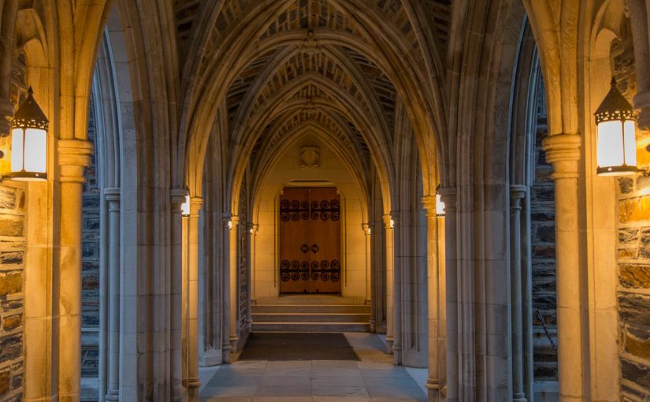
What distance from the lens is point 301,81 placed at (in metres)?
15.3

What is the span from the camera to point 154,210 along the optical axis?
7789 millimetres

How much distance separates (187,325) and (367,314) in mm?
10383

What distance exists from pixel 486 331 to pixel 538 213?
6.15 feet

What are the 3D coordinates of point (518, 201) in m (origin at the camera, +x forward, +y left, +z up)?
(7.57, -1.98, 0.00)

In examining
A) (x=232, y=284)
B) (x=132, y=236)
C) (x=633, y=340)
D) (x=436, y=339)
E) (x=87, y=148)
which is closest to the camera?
(x=633, y=340)

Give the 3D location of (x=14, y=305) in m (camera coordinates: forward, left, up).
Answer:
(4.33, 1.82, -0.61)

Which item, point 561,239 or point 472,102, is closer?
point 561,239

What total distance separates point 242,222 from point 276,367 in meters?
5.65

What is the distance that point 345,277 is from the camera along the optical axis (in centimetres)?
2236

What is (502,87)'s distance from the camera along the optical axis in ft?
24.1

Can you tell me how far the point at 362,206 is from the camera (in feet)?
71.9

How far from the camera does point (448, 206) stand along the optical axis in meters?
8.08

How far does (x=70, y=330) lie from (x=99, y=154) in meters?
3.71

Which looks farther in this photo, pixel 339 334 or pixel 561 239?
pixel 339 334

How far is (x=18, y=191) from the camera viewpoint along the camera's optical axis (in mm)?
4363

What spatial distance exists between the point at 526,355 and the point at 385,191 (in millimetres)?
7498

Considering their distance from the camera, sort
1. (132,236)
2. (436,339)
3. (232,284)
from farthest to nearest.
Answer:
1. (232,284)
2. (436,339)
3. (132,236)

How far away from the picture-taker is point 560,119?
15.0ft

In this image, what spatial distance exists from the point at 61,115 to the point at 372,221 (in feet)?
46.7

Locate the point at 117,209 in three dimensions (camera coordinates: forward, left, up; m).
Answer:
(7.64, 2.15, -0.09)

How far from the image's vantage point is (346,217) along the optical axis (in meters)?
22.6

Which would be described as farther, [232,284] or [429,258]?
[232,284]
